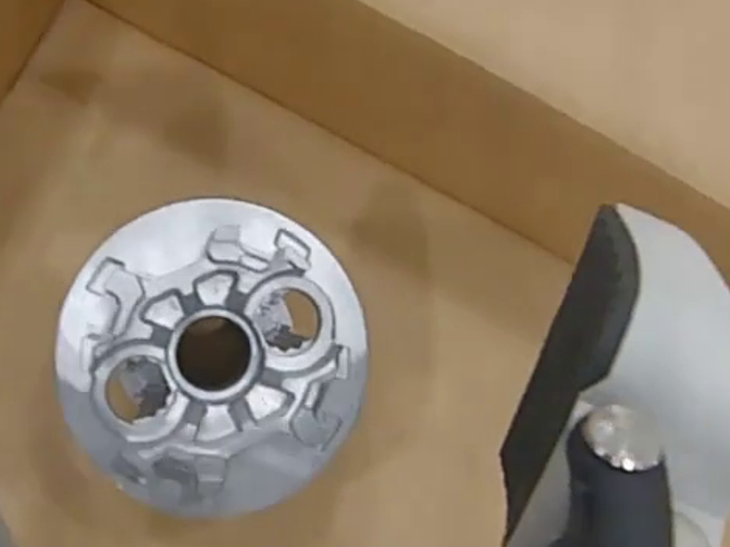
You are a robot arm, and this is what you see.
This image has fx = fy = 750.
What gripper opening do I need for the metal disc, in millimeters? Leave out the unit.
57

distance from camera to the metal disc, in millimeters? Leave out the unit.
133

